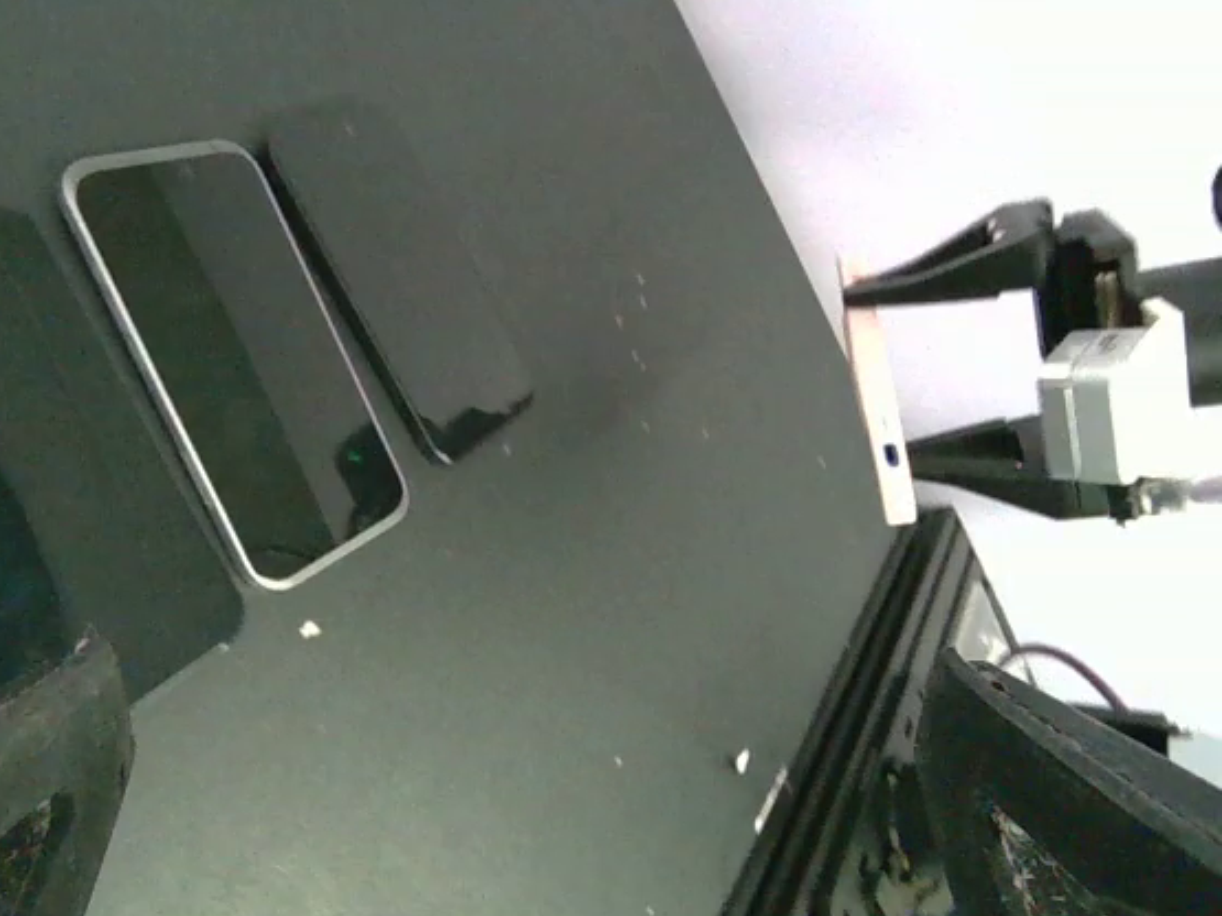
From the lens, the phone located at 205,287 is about 28.9 centimeters away.
